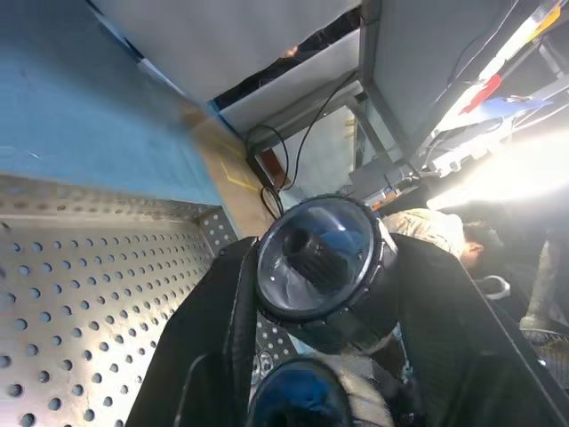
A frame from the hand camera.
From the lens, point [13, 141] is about 0.225 m away.
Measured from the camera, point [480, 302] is 0.064 m away.
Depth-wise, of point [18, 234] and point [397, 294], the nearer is point [397, 294].
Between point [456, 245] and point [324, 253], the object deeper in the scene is point [456, 245].
